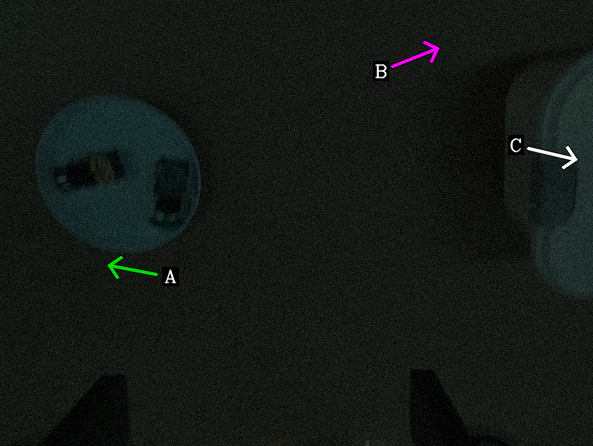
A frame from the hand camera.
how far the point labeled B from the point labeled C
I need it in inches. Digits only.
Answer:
7.5
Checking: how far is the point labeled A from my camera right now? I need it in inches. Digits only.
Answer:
23.8
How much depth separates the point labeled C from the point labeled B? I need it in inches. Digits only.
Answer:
4.1
